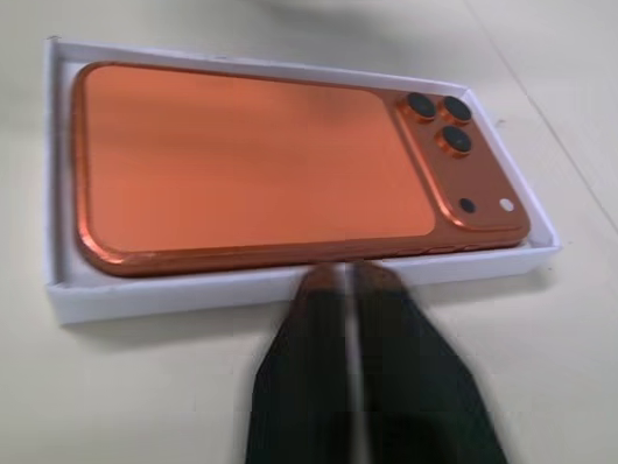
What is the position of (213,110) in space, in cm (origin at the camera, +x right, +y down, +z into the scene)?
(-3.0, -3.8, 14.4)

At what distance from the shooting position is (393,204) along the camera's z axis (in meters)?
0.15

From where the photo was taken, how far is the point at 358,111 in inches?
7.08

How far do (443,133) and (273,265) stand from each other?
94 millimetres

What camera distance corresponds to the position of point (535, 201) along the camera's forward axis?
0.18 metres

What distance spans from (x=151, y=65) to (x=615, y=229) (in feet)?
0.74

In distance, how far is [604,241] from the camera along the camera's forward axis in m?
0.22

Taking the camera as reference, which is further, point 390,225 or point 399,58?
point 399,58

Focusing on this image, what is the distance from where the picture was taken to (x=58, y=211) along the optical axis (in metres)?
0.12

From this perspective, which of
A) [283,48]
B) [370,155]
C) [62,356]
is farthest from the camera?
[283,48]

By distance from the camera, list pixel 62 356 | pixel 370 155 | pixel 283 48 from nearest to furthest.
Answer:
pixel 62 356
pixel 370 155
pixel 283 48

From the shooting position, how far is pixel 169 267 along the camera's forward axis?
119mm

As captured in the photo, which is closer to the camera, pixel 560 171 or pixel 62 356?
pixel 62 356

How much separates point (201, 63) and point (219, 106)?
34 millimetres

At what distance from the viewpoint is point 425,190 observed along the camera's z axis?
16.1cm

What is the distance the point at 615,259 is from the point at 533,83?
0.12 metres

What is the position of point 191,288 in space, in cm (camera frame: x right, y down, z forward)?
(-3.1, 1.5, 12.2)

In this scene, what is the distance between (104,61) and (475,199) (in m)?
0.14

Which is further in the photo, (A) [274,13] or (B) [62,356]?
(A) [274,13]

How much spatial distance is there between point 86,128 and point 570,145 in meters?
0.25

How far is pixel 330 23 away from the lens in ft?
0.81

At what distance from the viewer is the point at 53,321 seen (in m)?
0.12

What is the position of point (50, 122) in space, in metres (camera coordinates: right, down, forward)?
(-0.073, -0.031, 0.128)
